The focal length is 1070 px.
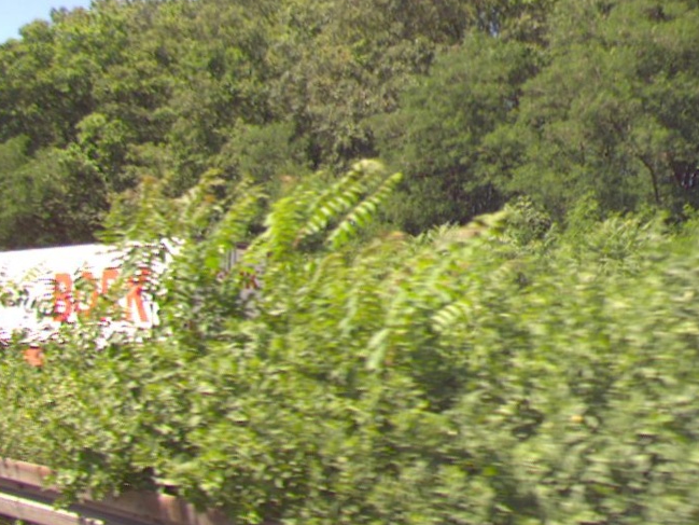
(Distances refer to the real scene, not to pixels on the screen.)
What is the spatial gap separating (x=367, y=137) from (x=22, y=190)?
2985 cm

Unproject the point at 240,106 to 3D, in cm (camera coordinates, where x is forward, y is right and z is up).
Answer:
(6331, -587, 855)

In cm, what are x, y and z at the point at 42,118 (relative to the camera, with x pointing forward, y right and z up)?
(7879, -2042, 955)

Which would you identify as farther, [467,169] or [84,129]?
[84,129]

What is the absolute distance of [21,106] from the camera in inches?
3138

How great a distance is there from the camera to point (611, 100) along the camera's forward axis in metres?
38.1

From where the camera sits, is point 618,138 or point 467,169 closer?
point 618,138

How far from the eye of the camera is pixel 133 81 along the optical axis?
72.5m

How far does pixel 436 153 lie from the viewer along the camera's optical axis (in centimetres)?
4847

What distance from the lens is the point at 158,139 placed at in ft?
259

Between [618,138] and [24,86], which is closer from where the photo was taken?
[618,138]

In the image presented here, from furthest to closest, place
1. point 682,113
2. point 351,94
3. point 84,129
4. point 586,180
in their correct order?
1. point 84,129
2. point 351,94
3. point 586,180
4. point 682,113

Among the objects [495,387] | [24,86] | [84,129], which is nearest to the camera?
[495,387]

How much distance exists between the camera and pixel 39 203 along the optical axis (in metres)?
71.3

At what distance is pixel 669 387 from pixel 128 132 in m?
73.9

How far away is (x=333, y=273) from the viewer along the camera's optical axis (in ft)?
17.3

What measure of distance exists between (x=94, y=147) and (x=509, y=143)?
46730mm

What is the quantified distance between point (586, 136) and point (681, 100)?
362cm

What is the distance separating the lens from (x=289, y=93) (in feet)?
187

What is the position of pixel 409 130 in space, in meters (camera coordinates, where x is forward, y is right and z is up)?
(44.21, 2.59, 5.19)

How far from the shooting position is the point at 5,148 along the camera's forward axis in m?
81.3

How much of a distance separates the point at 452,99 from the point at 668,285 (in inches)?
1734

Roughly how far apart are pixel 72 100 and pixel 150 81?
6.01 m
